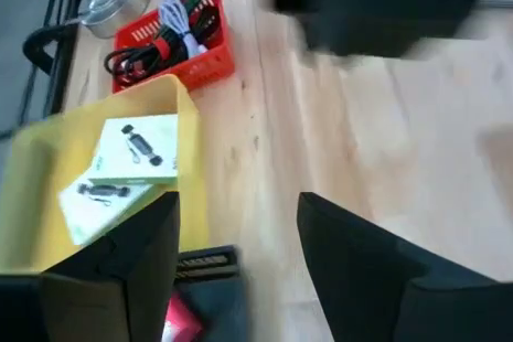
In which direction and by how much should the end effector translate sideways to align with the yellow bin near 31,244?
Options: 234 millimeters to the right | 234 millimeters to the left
234 millimeters to the left
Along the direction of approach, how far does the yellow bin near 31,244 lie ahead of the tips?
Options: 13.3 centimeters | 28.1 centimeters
28.1 centimeters
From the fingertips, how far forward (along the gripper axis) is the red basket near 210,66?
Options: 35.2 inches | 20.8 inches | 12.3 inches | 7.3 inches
12.3 inches
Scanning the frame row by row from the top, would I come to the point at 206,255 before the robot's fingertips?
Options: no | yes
no
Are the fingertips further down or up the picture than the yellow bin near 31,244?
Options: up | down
up
